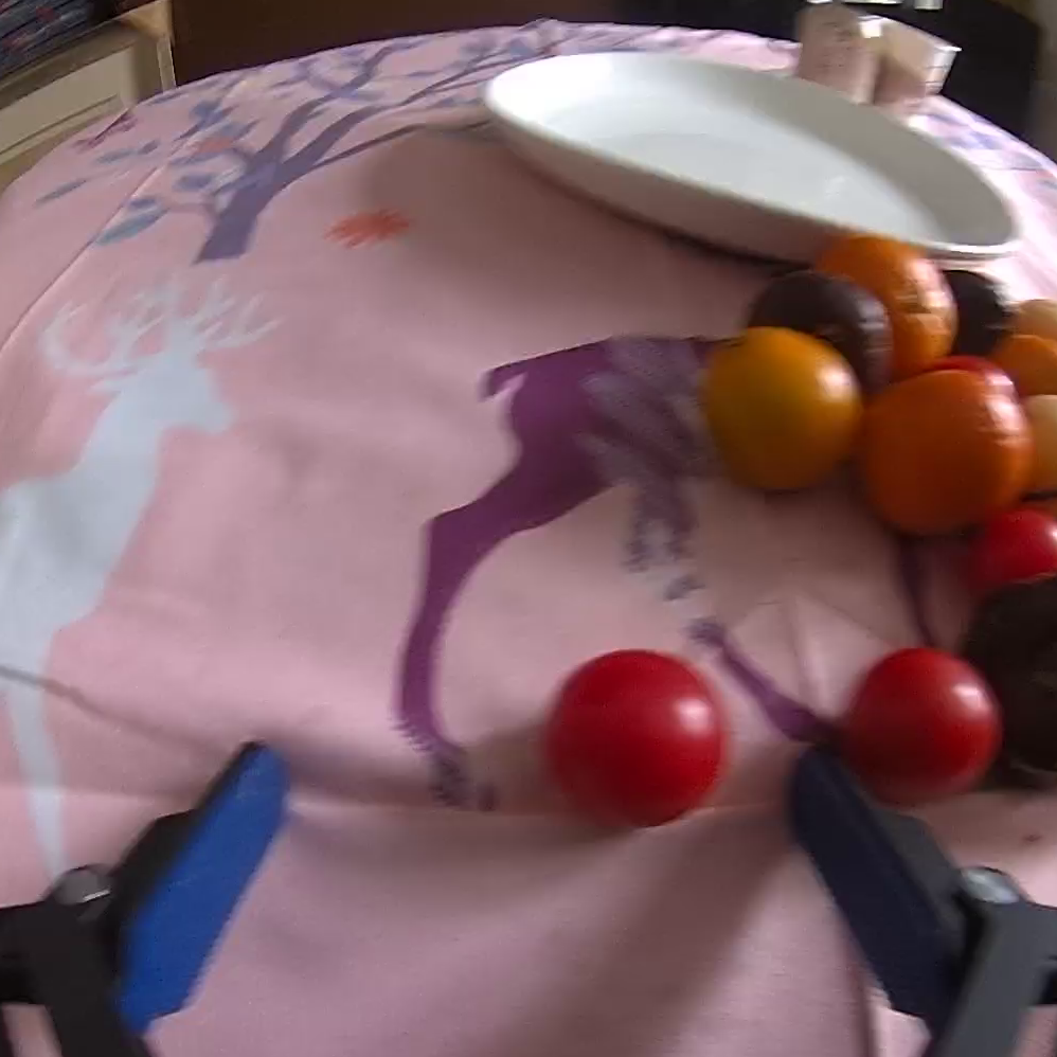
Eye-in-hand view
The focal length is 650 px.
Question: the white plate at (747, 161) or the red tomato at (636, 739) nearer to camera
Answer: red tomato

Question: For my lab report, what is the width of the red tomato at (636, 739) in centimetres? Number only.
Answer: 2.8

